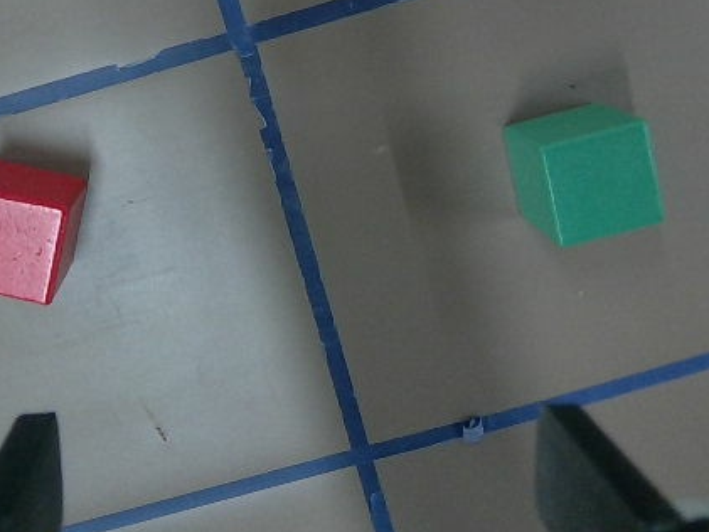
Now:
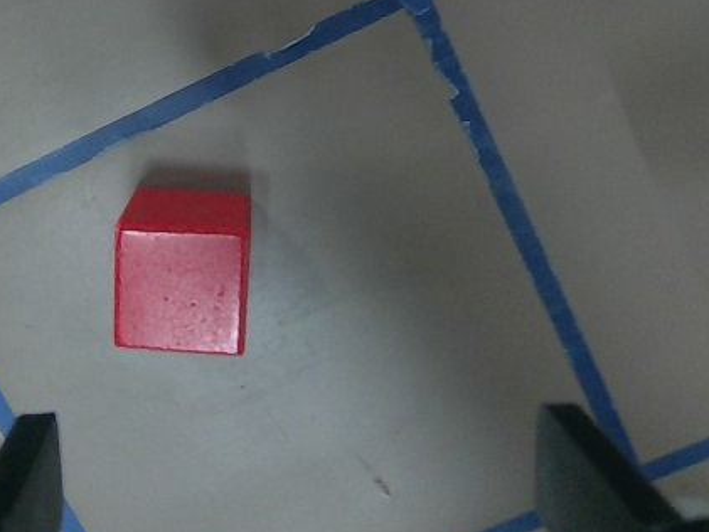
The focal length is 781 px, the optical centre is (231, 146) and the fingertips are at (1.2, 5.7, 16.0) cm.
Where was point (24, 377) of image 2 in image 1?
out of view
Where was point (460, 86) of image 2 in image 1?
[269, 120]
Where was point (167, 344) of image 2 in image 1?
out of view
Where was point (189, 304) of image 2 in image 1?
[11, 258]
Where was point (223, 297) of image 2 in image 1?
[39, 256]
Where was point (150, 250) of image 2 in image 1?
out of view
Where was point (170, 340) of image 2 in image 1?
out of view
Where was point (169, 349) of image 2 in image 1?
out of view
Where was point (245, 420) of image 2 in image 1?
[55, 362]
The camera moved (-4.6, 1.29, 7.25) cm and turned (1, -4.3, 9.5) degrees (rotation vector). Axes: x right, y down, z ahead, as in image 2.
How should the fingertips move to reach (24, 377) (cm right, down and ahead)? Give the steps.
Same point in image 1: out of view, so can't triangulate
Depth ≈ 34.5 cm
Right of the camera = (x - centre x) * depth / focal length = (24 - 231) * 34.5 / 781 = -9.1 cm
Down from the camera = (y - centre y) * depth / focal length = (377 - 146) * 34.5 / 781 = 10.2 cm
From the fingertips = (right, down, depth) - fingertips = (-9.1, 10.2, 34.5) - (1.2, 5.7, 16.0) = (-10.3, 4.5, 18.5) cm
Between the fingers? no
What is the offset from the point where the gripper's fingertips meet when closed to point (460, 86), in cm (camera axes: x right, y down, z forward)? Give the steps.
Same point in image 1: (269, 120)
Lens distortion: small
With the camera's turn undone = (269, 120) rotated by (-1, 4.3, -9.5) degrees = (324, 123)
Disparity in x = 324 - 460 = -136 px
Pixels from centre = 324 - 231 = 93 px
Depth = (focal length * move right - pixels from centre * move ahead) / disparity = (781 * (-4.6) - 93 * 7.25) / (-136) = (-3592.6 - 674.25) / (-136) = -4266.85 / (-136) = 31.4 cm
Right of the camera = (x - centre x) * depth / focal length = (460 - 231) * 31.4 / 781 = 9.2 cm
Down from the camera = (y - centre y) * depth / focal length = (86 - 146) * 31.4 / 781 = -2.4 cm
From the fingertips = (right, down, depth) - fingertips = (9.2, -2.4, 31.4) - (1.2, 5.7, 16.0) = (8.0, -8.1, 15.4) cm
Between the fingers? no
